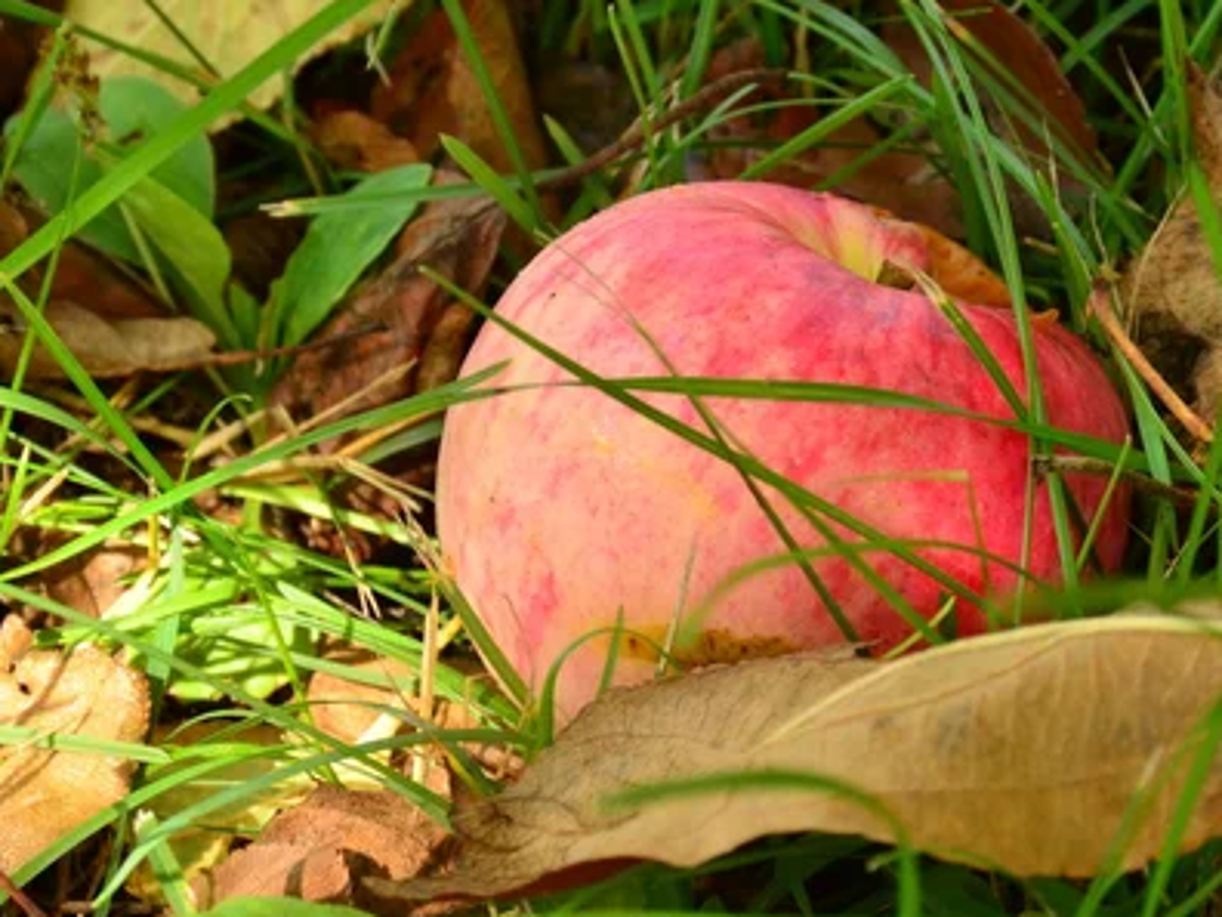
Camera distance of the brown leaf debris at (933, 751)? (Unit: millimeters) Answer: 298 millimeters
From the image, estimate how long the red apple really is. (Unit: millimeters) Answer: 72 millimeters
